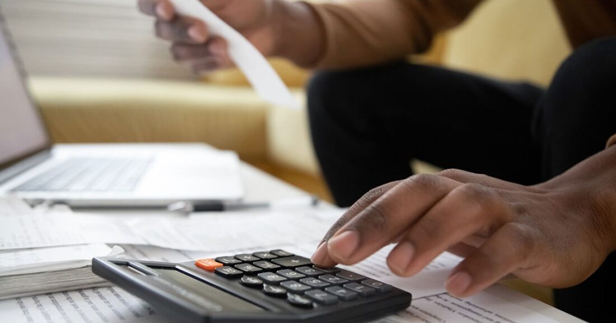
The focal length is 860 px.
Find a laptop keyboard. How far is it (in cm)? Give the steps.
Location: (91, 175)
Endpoints: (13, 190), (146, 169)
Apparent size = √((146 − 13)² + (190 − 169)²) = 135 px
Actual size ≈ 12.2 cm
Depth = focal length × actual size ÷ apparent size = 860 × 12.2 ÷ 135 = 77.7 cm
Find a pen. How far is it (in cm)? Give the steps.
Location: (242, 205)
Endpoints: (167, 209), (317, 202)
Apparent size = √((317 − 167)² + (209 − 202)²) = 150 px
Actual size ≈ 12.7 cm
Depth = focal length × actual size ÷ apparent size = 860 × 12.7 ÷ 150 = 72.8 cm
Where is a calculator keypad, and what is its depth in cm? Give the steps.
Location: (297, 279)
Endpoints: (197, 261), (390, 290)
Apparent size = √((390 − 197)² + (290 − 261)²) = 195 px
Actual size ≈ 10.8 cm
Depth = focal length × actual size ÷ apparent size = 860 × 10.8 ÷ 195 = 47.6 cm
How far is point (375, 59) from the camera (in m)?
0.906
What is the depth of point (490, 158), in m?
0.845
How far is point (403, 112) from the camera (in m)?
0.875
